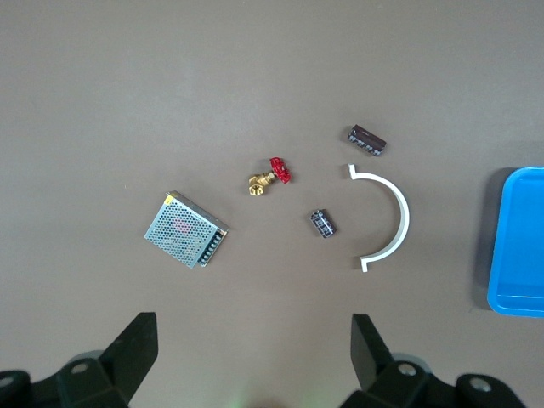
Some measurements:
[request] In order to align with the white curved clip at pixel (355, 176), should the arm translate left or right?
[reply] I'm going with right.
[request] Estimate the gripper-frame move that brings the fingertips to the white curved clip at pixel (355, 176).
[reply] Shift 15.0 centimetres to the right, 8.0 centimetres up and 41.4 centimetres forward.
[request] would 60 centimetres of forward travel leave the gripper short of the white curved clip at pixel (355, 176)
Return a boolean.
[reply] false
